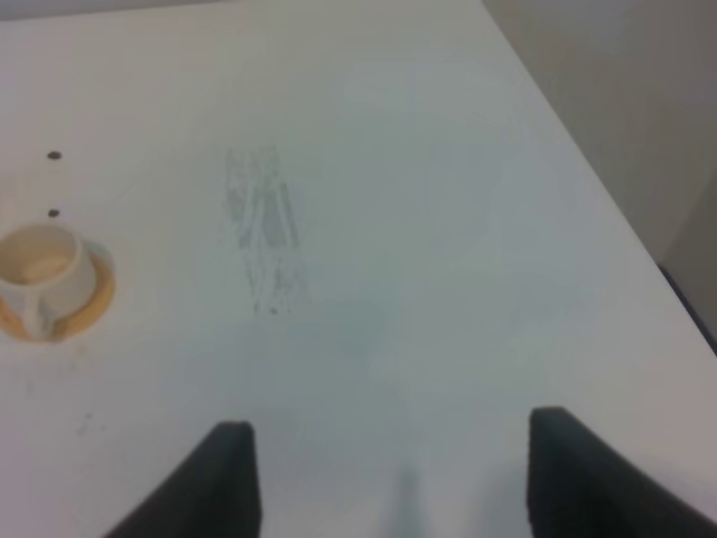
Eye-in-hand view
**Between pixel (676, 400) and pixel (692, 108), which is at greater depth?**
pixel (692, 108)

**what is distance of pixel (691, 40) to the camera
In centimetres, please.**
76.0

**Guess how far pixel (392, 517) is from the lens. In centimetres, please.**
33.9

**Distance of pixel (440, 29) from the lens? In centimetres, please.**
64.5

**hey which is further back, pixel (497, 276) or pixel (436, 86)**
pixel (436, 86)

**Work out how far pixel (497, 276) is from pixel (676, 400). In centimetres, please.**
12.7

